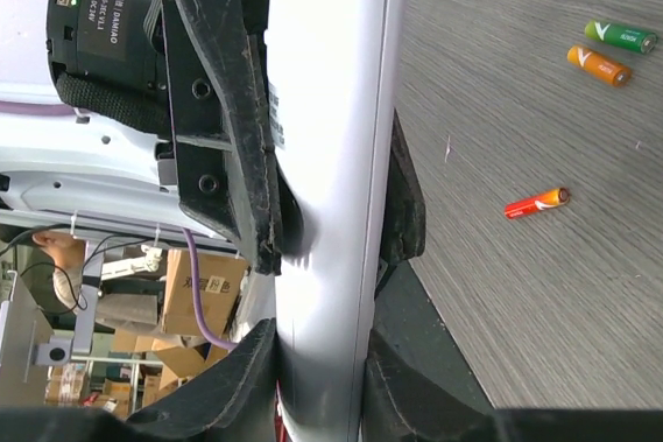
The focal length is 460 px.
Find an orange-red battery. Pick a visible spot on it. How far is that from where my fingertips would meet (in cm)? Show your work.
Where the fingertips would meet: at (318, 330), depth ~ 14.9 cm
Orange-red battery: at (554, 198), depth ~ 26.8 cm
Forward = object depth - fingertip depth = 26.8 - 14.9 = 11.9 cm
Right of the fingertips ~ 13.7 cm
Down from the fingertips ~ -6.3 cm
Distance = sqrt(forward**2 + right**2 + down**2) = sqrt(11.9**2 + 13.7**2 + (-6.3)**2) = 19.2 cm
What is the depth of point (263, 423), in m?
0.100
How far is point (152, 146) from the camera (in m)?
0.286
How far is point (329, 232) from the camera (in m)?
0.092
